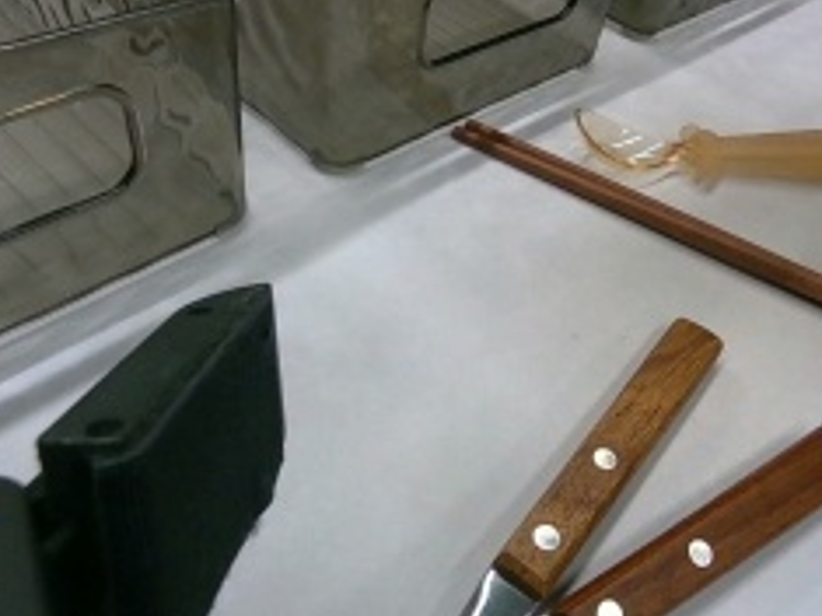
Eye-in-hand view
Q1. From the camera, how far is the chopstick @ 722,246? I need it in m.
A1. 0.258 m

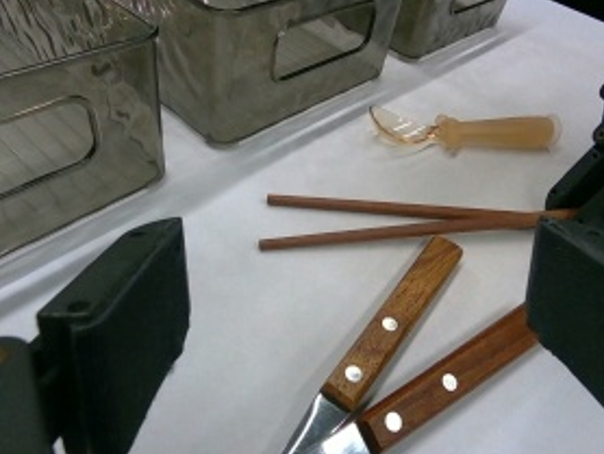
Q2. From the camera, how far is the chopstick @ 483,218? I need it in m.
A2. 0.245 m

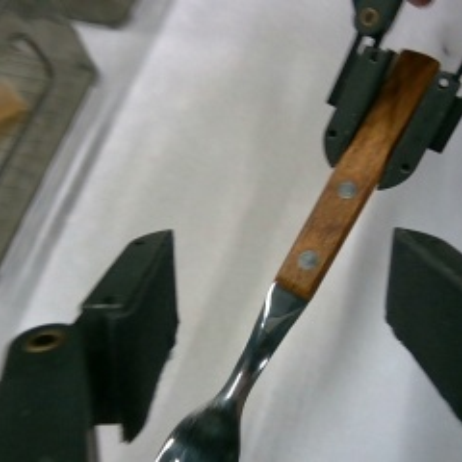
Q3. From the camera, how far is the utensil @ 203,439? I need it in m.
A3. 0.098 m

